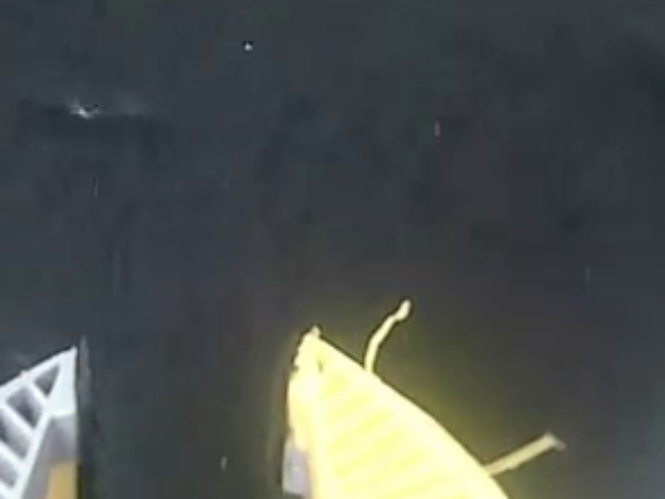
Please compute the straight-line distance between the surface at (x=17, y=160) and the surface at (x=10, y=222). 1.4 centimeters
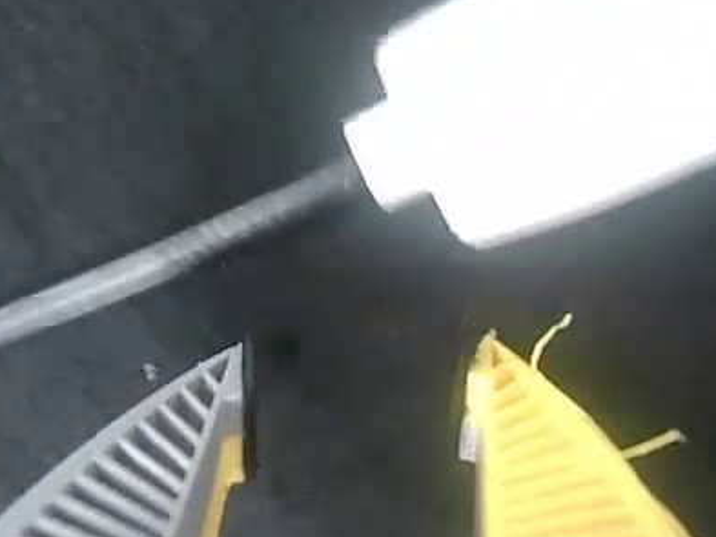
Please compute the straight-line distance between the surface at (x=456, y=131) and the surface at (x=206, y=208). 4.0 centimeters
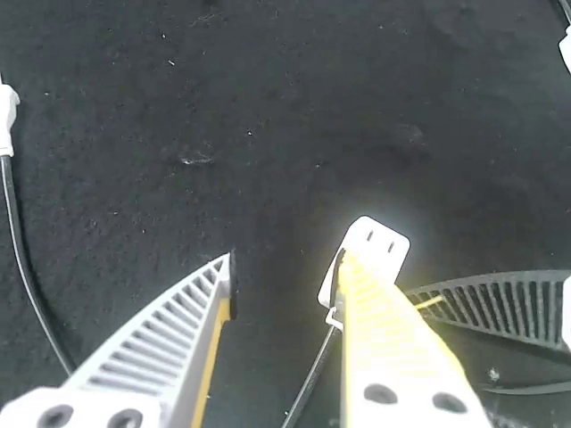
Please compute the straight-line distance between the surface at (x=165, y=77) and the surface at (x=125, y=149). 5.5 centimeters
